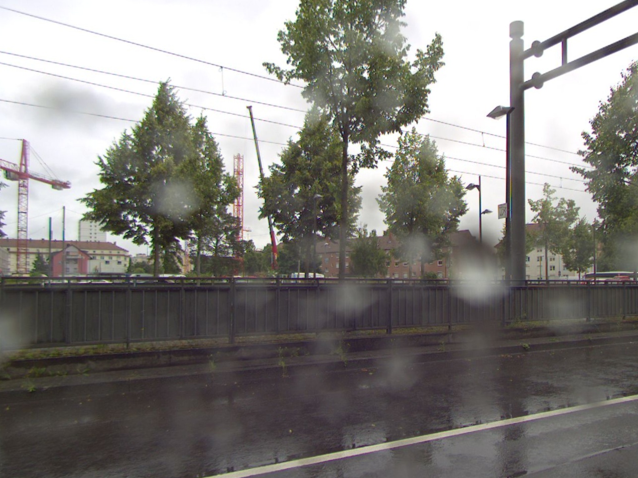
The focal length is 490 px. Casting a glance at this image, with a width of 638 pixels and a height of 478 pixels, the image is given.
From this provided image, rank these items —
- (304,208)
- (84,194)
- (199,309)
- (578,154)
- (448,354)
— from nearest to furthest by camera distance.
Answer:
1. (199,309)
2. (448,354)
3. (578,154)
4. (84,194)
5. (304,208)

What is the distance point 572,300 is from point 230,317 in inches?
317

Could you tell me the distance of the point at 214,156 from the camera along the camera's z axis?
19.3 meters

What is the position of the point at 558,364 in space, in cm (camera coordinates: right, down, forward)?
(535, 271, 1051)

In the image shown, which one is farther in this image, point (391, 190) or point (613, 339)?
point (391, 190)

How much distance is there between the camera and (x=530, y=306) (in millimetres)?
10346

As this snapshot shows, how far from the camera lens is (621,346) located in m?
11.5

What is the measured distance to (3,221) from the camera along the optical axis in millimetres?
27630

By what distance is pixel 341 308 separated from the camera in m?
8.25

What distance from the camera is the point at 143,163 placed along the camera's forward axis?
92.3 ft

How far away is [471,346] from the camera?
8.61m

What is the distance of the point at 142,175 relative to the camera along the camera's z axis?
28.0 metres

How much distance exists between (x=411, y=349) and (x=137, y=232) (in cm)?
2393

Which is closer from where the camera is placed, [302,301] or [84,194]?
[302,301]

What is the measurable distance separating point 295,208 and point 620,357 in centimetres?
2654

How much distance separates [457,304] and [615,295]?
5270 mm

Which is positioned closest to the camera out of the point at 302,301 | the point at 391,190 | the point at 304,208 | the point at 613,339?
the point at 302,301

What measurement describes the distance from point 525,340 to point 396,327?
9.07 ft

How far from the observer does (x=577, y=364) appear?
35.4ft

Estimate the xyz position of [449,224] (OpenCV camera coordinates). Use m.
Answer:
(10.02, -1.11, 37.06)

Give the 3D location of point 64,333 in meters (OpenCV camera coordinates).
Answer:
(-3.33, 1.20, 6.65)

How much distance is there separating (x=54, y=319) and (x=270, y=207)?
27975 mm

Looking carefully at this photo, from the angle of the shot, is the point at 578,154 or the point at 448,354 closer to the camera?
the point at 448,354
